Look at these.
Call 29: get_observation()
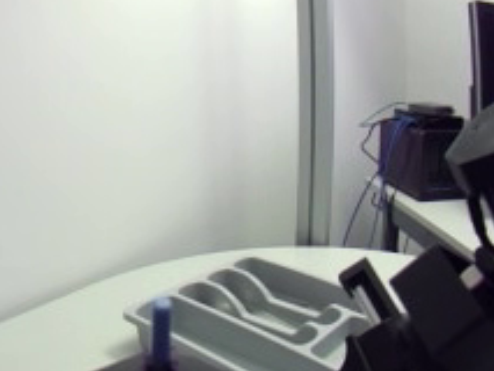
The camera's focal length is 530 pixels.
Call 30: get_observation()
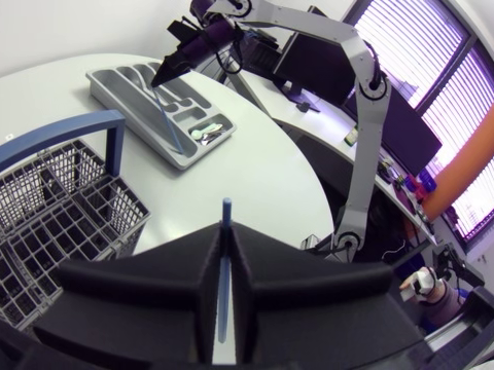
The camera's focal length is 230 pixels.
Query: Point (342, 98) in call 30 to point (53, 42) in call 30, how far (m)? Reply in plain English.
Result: Straight line: 1.623 m.
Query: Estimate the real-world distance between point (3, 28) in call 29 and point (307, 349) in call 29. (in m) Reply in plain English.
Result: It's about 0.634 m.
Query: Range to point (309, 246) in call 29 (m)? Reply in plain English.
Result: Its depth is about 1.129 m.
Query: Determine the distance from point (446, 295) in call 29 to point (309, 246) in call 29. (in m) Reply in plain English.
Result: It comes to 0.947 m.
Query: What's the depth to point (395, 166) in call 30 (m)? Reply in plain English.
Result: Looks like 1.664 m.
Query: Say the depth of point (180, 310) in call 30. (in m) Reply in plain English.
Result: Somewhere near 0.039 m.
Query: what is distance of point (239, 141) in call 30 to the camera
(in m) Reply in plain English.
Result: 0.683 m from the camera.
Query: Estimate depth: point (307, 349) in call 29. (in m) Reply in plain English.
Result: About 0.627 m.
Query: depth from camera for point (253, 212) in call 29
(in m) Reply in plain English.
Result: Somewhere near 1.329 m.
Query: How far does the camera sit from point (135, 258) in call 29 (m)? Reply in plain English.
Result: About 1.020 m.
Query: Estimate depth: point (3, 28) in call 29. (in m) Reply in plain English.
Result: Depth: 0.717 m.
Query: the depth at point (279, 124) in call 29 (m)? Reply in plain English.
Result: The camera is 1.372 m from point (279, 124) in call 29.
